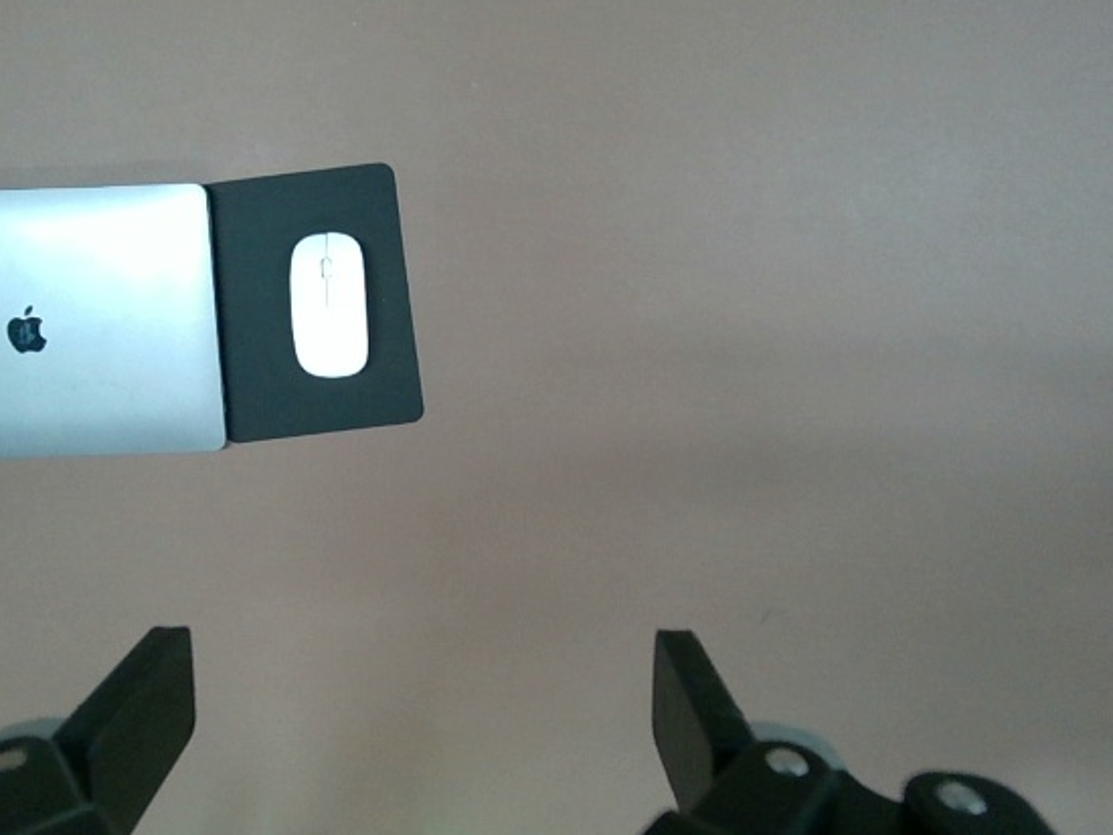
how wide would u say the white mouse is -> Around 5.8 centimetres.
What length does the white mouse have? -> Around 11.3 centimetres.
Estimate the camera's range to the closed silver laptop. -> Around 61.2 centimetres.
